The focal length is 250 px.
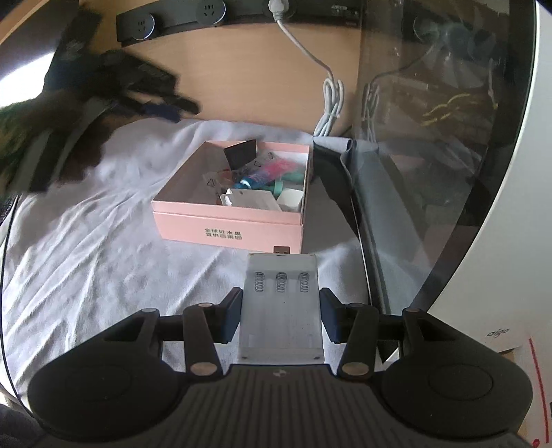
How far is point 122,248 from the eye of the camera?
1.068ft

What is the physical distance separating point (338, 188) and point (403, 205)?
8.47 inches

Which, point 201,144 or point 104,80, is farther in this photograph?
point 201,144

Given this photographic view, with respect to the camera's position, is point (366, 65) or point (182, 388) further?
point (366, 65)

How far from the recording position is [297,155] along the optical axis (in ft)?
1.414

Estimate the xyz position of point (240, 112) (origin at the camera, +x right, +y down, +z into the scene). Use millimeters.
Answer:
(-78, -245, 473)

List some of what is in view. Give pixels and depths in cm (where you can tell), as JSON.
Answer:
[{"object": "pink open box", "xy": [229, 226], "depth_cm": 30.2}, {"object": "black socket strip", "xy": [206, 17]}, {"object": "black block", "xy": [241, 153], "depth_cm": 41.1}, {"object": "white USB battery charger", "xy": [281, 310], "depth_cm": 11.7}]

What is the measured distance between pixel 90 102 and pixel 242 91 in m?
0.345

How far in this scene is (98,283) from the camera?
0.274 meters

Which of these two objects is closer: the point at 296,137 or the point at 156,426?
the point at 156,426

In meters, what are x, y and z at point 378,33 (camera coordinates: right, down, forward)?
(0.127, -0.257, 0.234)

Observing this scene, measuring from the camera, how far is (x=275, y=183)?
1.306 feet

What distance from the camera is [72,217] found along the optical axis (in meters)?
0.370

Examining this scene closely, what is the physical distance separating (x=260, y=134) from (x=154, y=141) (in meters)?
0.219

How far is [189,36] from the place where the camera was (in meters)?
0.366

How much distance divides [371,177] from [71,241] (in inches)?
18.99

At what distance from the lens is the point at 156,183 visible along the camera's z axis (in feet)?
1.496

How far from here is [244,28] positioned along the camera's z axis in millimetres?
355
